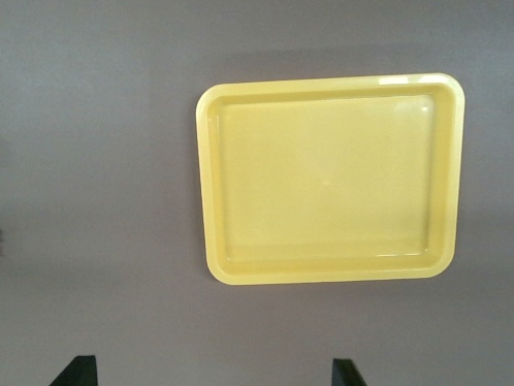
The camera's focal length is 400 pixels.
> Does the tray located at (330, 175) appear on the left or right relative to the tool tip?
Right, no doubt.
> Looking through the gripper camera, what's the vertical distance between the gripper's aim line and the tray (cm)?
Just 7.7 cm up.
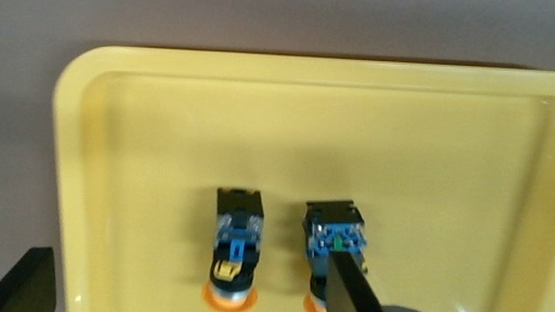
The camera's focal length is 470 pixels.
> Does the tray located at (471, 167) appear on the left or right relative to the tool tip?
Right, no doubt.
